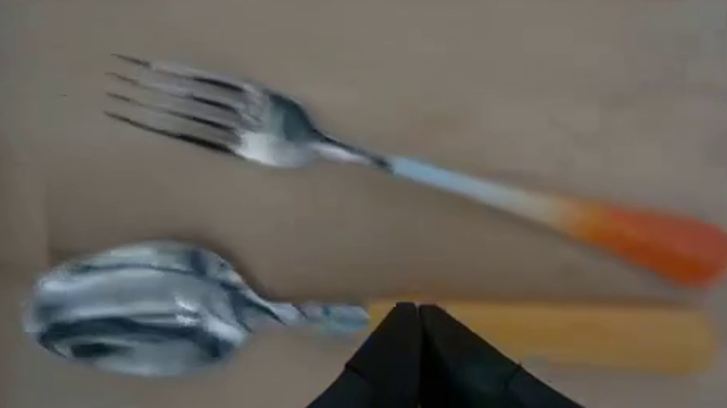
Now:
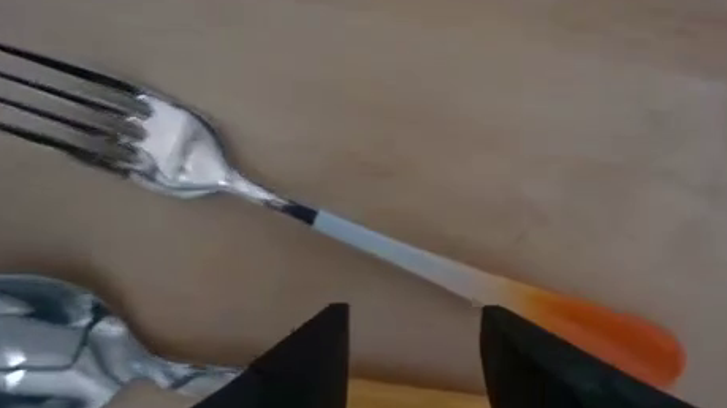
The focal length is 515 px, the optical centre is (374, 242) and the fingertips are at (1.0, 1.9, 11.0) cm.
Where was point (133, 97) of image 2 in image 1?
[243, 93]
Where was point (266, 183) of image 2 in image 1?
[354, 146]
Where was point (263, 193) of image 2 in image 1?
[353, 155]
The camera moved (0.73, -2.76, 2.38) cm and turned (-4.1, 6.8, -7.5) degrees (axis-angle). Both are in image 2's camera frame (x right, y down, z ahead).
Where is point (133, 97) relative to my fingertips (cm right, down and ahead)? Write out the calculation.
In image 1: (243, 93)
Lens distortion: small
With the camera's turn undone = (243, 93) rotated by (4.1, -6.8, 7.5) degrees = (196, 25)
Shift in y = 25 - 97 = -72 px
Pixels from centre = 25 - 242 = -217 px
Depth = (focal length * move down - pixels from centre * move ahead) / shift = (515 * (-2.76) - (-217) * 2.38) / (-72) = (-1421.4 - (-516.46)) / (-72) = -904.94 / (-72) = 12.6 cm
Right of the camera = (x - centre x) * depth / focal length = (133 - 374) * 12.6 / 515 = -5.9 cm
Down from the camera = (y - centre y) * depth / focal length = (97 - 242) * 12.6 / 515 = -3.5 cm
From the fingertips = (right, down, depth) - fingertips = (-5.9, -3.5, 12.6) - (1.0, 1.9, 11.0) = (-6.9, -5.4, 1.6) cm
Between the fingers? no
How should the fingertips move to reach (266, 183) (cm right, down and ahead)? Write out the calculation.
In image 1: (354, 146)
Lens distortion: small
With the camera's turn undone = (354, 146) rotated by (4.1, -6.8, 7.5) degrees = (307, 100)
Shift in y = 100 - 183 = -83 px
Pixels from centre = 100 - 242 = -142 px
Depth = (focal length * move down - pixels from centre * move ahead) / shift = (515 * (-2.76) - (-142) * 2.38) / (-83) = (-1421.4 - (-337.96)) / (-83) = -1083.44 / (-83) = 13.1 cm
Right of the camera = (x - centre x) * depth / focal length = (266 - 374) * 13.1 / 515 = -2.7 cm
Down from the camera = (y - centre y) * depth / focal length = (183 - 242) * 13.1 / 515 = -1.5 cm
From the fingertips = (right, down, depth) - fingertips = (-2.7, -1.5, 13.1) - (1.0, 1.9, 11.0) = (-3.7, -3.4, 2.1) cm
Between the fingers? no
